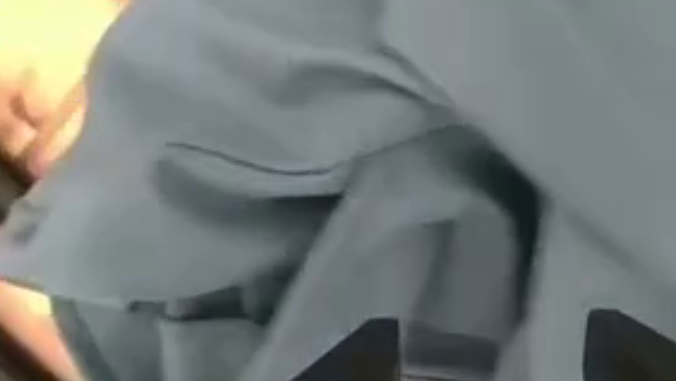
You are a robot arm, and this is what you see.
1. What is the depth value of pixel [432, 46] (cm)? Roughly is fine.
19 cm
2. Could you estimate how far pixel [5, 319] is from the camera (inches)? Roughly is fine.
12 in
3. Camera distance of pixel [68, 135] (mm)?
293 mm
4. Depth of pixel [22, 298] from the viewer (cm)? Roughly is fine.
31 cm
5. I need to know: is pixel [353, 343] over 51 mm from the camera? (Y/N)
Y
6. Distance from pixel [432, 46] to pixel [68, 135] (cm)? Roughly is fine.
16 cm
